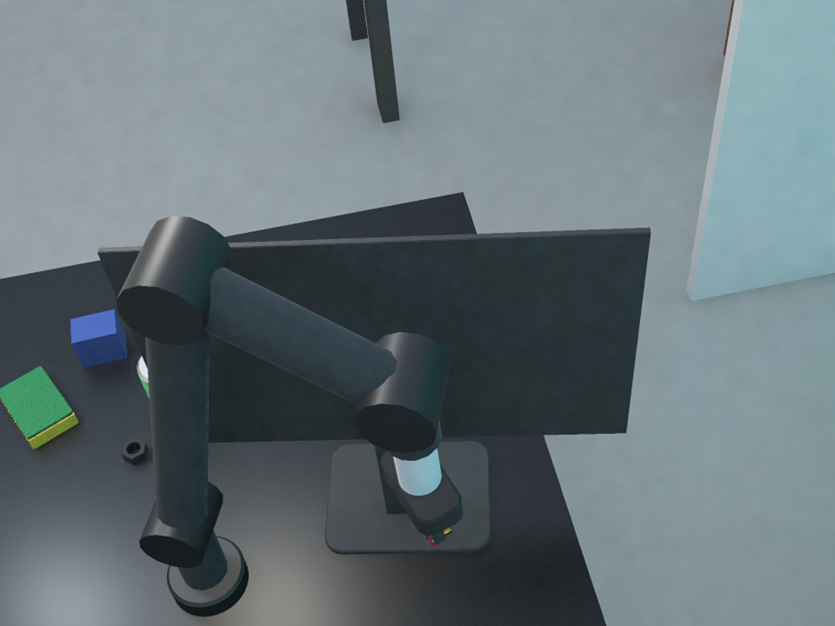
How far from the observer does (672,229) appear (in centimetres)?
267.8

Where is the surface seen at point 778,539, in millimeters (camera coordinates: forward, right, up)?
(2098, 708, -444)

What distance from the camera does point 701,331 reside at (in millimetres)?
2455

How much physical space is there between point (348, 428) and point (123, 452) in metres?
0.389

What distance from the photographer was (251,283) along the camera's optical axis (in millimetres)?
941

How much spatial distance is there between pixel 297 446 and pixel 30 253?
1.563m

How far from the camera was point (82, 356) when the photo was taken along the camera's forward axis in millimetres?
1634

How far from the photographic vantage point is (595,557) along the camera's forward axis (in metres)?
2.102

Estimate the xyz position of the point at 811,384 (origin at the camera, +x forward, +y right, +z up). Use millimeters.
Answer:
(2335, 859, -157)

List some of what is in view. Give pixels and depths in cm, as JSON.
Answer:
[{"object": "monitor", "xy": [497, 328], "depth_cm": 117.7}, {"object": "block", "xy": [98, 338], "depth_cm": 161.5}]

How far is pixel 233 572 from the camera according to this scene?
53.66 inches

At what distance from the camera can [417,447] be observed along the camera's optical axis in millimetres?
986

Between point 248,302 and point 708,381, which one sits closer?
point 248,302

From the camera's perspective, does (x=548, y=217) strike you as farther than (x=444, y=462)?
Yes

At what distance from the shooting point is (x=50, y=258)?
9.117 feet

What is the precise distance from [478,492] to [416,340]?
1.673 feet

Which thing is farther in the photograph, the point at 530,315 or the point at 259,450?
the point at 259,450

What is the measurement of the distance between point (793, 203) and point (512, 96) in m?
0.999
